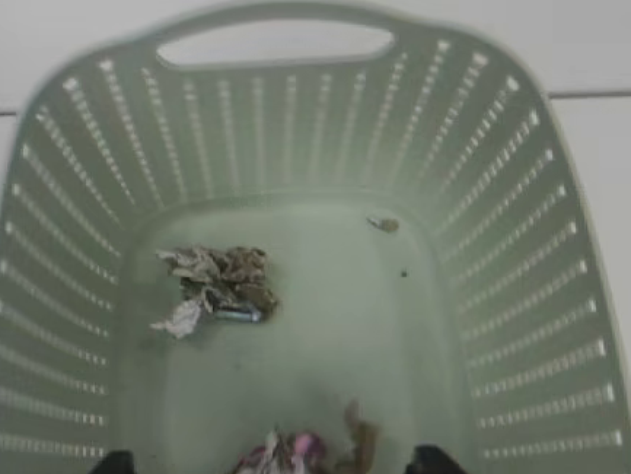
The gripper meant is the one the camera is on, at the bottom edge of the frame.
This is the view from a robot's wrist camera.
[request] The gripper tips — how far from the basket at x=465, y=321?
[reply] The fingertips are 6.0 inches from the basket.
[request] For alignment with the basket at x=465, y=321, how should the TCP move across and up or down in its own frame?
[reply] It's 2.9 inches right and 1.3 inches down.
